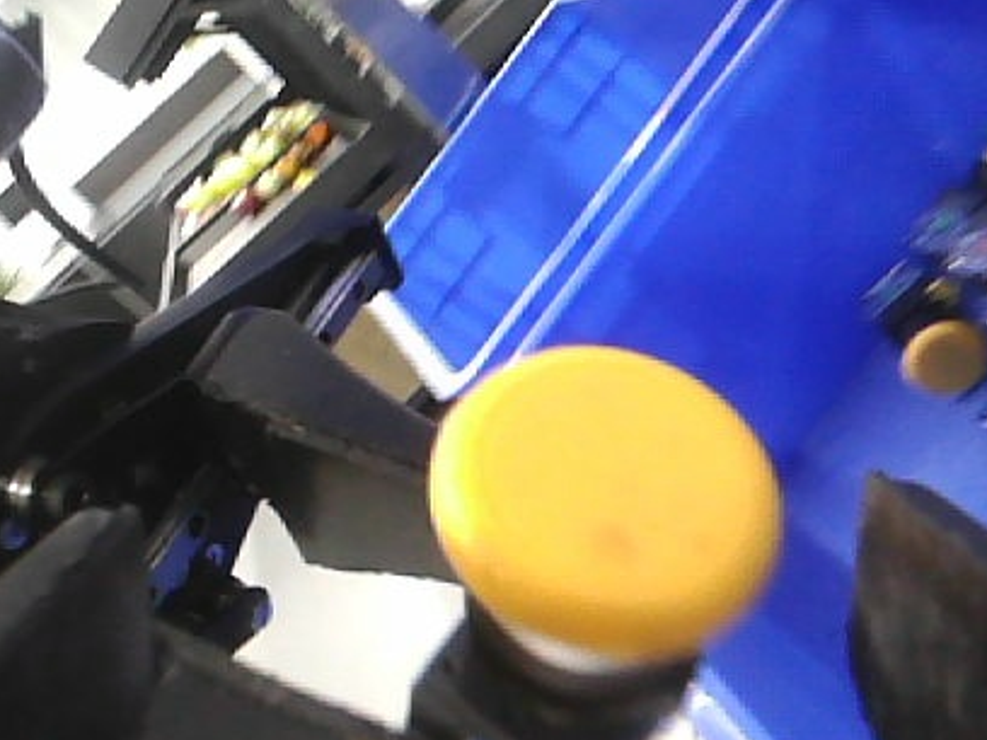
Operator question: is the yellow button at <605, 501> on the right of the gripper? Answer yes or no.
yes
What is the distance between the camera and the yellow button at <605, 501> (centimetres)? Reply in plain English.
12.6 cm, roughly.
